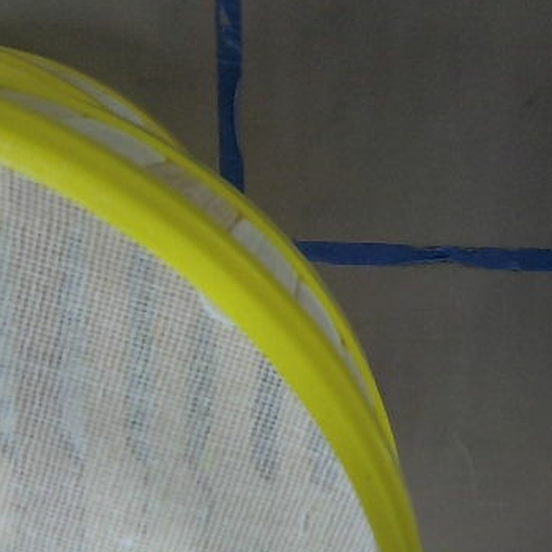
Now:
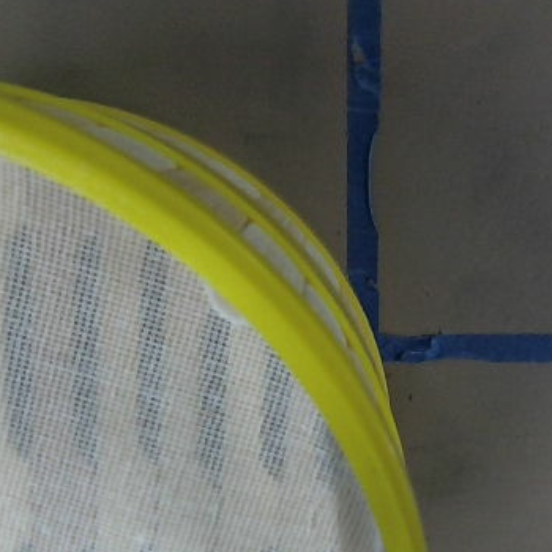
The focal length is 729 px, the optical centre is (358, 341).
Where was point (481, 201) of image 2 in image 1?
[323, 136]
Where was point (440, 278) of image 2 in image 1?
[293, 196]
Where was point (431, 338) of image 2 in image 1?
hidden
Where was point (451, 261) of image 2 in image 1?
[301, 183]
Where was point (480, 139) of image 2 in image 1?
[320, 88]
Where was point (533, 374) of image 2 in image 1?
[368, 275]
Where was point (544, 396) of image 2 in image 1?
[377, 293]
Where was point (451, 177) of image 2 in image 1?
[299, 117]
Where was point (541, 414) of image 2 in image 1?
[375, 307]
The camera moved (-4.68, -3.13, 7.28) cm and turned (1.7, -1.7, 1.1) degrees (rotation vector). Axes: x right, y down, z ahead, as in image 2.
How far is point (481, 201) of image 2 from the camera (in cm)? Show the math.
Match in image 1: (323, 136)
Lens distortion: small
With the camera's turn undone = (323, 136) rotated by (-1.7, 1.7, -1.1) degrees = (341, 160)
Parallax in x = 341 - 481 = -140 px
Pixels from centre = 341 - 358 = -17 px
Depth = (focal length · move right - pixels from centre · move ahead) / parallax = (729 · (-4.68) - (-17) · 7.28) / (-140) = (-3411.72 - (-123.76)) / (-140) = -3287.96 / (-140) = 23.5 cm
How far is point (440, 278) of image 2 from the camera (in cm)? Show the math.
Match in image 1: (293, 196)
Lens distortion: small
With the camera's turn undone = (293, 196) rotated by (-1.7, 1.7, -1.1) degrees = (313, 220)
Parallax in x = 313 - 440 = -127 px
Pixels from centre = 313 - 358 = -45 px
Depth = (focal length · move right - pixels from centre · move ahead) / parallax = (729 · (-4.68) - (-45) · 7.28) / (-127) = (-3411.72 - (-327.6)) / (-127) = -3084.12 / (-127) = 24.3 cm
